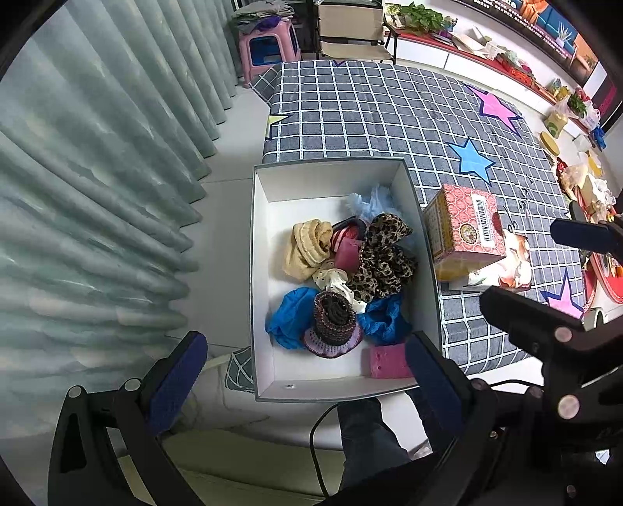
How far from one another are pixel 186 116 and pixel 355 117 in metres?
0.780

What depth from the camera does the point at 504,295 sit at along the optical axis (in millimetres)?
75

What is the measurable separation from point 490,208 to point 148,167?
917mm

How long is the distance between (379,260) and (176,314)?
35.55 inches

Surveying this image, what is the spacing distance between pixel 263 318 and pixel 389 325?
0.515ft

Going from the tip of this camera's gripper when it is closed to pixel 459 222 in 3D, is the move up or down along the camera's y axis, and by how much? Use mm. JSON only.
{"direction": "up", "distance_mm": 79}

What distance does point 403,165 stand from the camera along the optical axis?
284 mm

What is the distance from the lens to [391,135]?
40.5cm

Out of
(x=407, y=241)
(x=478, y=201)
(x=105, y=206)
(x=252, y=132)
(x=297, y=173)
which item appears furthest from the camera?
(x=252, y=132)

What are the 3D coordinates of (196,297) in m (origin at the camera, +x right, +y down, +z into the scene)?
(-0.458, 0.134, 0.928)

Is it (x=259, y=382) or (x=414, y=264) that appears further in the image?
(x=414, y=264)

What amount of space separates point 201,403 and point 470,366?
941 millimetres

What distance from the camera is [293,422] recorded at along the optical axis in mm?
754

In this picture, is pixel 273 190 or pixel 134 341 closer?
pixel 273 190

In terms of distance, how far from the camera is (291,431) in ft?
2.441

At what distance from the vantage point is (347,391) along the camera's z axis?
0.235 metres

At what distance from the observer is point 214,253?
0.967 m

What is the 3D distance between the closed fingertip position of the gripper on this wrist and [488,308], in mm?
97

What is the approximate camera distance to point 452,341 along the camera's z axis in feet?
0.993

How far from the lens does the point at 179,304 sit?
3.034ft

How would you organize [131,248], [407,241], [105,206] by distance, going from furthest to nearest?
[131,248], [105,206], [407,241]

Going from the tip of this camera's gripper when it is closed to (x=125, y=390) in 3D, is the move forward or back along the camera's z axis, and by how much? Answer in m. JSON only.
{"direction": "back", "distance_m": 0.073}

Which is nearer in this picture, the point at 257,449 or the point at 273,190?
the point at 273,190

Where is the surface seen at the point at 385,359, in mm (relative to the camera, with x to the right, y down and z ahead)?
(102, 120, 277)

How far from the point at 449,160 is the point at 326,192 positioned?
0.279 m

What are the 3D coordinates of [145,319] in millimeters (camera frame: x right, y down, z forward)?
(-552, 186, 677)

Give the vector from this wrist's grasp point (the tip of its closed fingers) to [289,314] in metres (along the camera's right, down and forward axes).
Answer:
(-0.019, 0.024, 0.154)
